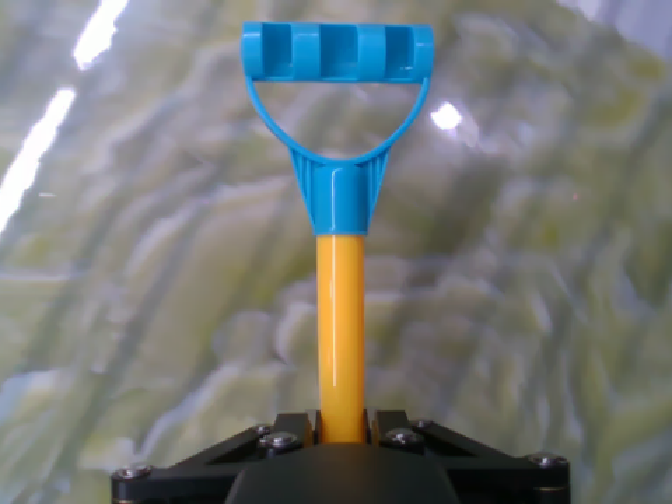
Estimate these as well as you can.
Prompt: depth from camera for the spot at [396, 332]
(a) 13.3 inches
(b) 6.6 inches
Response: a

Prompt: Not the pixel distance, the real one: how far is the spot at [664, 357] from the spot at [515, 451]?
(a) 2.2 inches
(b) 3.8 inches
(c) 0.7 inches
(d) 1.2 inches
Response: b

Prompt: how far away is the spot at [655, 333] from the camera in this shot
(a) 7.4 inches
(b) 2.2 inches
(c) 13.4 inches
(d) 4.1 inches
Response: c

